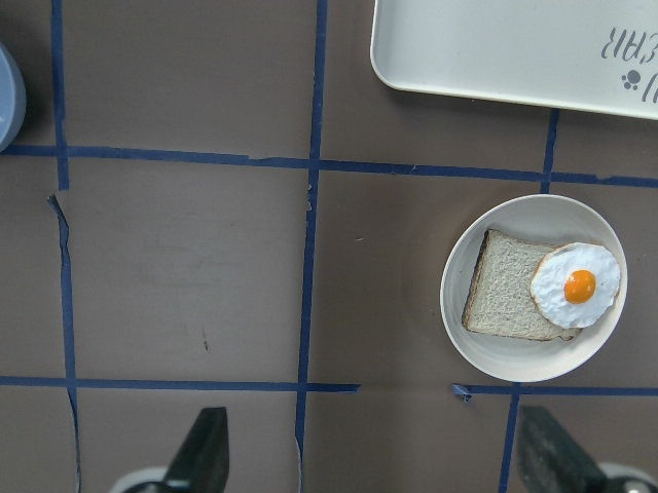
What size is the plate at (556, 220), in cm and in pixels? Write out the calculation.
Actual span ≈ 19.7 cm
Opposite edges: (464, 357), (602, 219)
Apparent span = √((602 - 464)² + (357 - 219)²) = 195 px
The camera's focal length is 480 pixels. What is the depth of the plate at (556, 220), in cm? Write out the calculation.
Depth = focal length · actual span / apparent span = 480 · 19.7 / 195 = 48.5 cm
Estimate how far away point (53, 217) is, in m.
0.465
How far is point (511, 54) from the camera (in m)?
0.468
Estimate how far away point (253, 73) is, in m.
0.455
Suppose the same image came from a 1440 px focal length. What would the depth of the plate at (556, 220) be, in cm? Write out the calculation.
Depth = focal length · actual span / apparent span = 1440 · 19.7 / 195 = 145.5 cm
